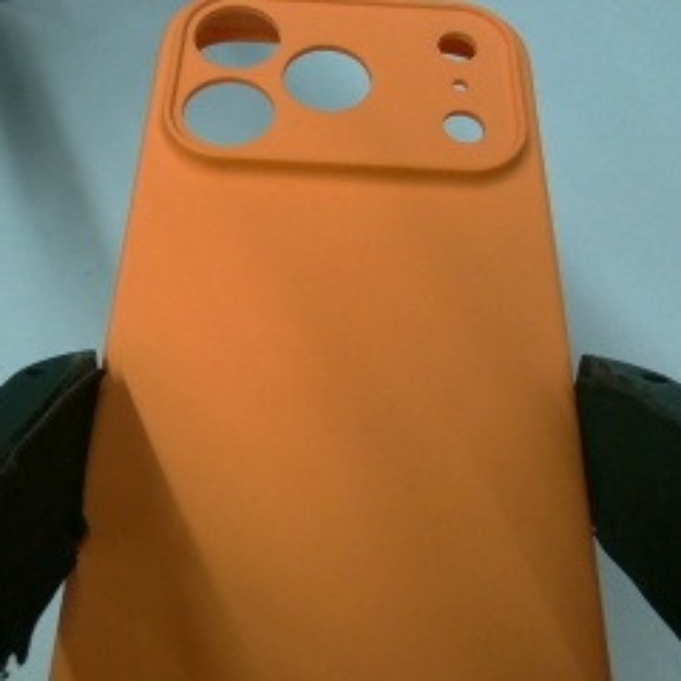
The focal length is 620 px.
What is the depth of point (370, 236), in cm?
9.3
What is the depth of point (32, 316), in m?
0.211
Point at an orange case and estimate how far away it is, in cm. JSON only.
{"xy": [336, 512], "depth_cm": 8.0}
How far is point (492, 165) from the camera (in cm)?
9.6
